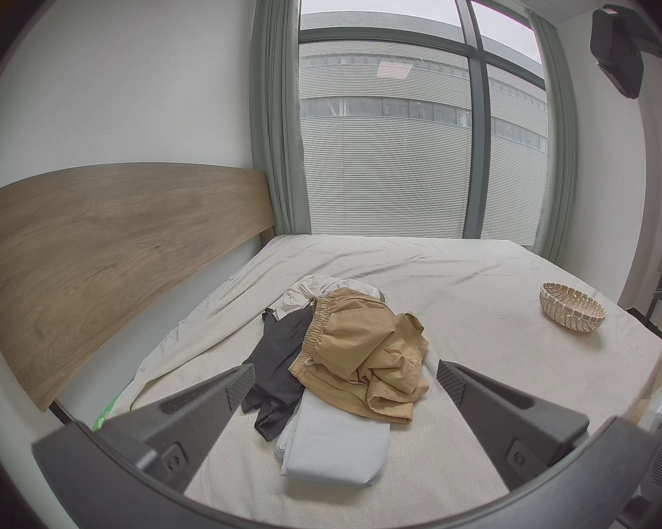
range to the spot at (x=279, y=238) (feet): 4
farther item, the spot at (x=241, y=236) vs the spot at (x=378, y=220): spot at (x=378, y=220)
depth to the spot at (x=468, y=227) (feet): 5
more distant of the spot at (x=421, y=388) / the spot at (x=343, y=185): spot at (x=343, y=185)
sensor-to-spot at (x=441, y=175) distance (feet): 4
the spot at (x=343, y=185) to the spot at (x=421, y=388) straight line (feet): 5
